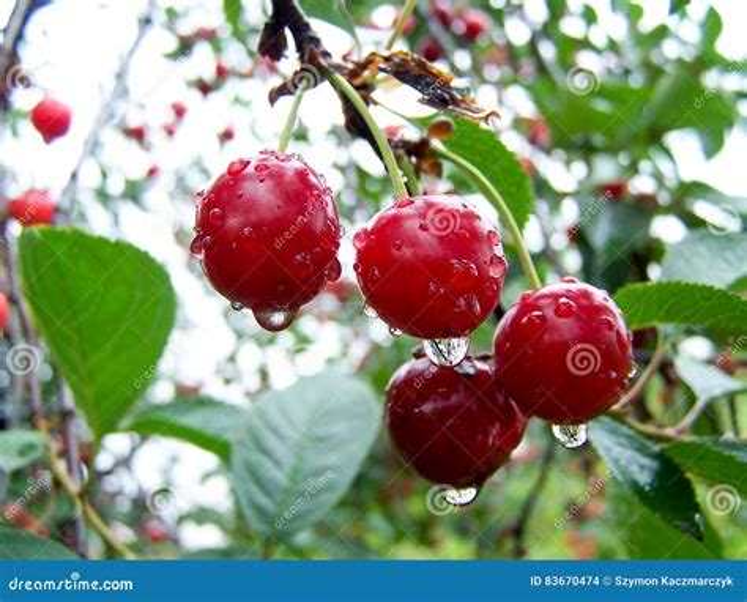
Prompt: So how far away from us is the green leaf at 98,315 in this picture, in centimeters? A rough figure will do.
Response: 23cm

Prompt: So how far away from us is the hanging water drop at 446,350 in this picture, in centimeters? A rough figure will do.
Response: 19cm

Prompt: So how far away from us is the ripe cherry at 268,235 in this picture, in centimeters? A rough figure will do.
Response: 17cm

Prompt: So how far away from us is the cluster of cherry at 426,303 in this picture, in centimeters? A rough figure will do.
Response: 17cm

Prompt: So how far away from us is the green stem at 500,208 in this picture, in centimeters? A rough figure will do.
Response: 20cm

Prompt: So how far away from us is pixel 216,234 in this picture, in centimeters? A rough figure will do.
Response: 17cm

